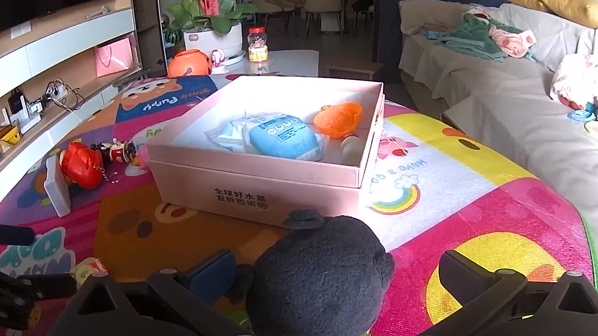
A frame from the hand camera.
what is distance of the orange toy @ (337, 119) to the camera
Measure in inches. 14.8 inches
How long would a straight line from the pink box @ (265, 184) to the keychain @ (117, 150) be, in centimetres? 24.9 centimetres
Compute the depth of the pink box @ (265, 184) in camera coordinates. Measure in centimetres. 23.5 centimetres
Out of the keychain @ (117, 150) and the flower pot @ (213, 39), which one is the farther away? The flower pot
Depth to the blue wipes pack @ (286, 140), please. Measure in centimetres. 30.4 centimetres
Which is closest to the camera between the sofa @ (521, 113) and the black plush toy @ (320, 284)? The black plush toy
